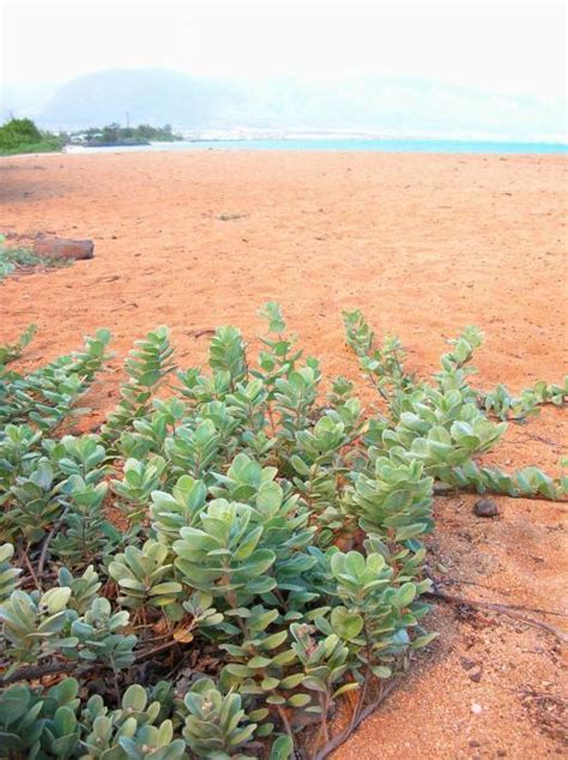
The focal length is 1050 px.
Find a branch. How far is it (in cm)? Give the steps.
Location: (49, 541)
Endpoints: (37, 573), (65, 507)
Size in the image = sqrt((65 - 37)^2 + (573 - 507)^2) = 72 px
Actual size ≈ 11.0 cm
Depth = focal length * actual size / size in the image = 1050 * 11.0 / 72 = 160.4 cm
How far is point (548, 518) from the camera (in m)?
1.71
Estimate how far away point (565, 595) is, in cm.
156.7
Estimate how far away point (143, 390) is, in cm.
188.6
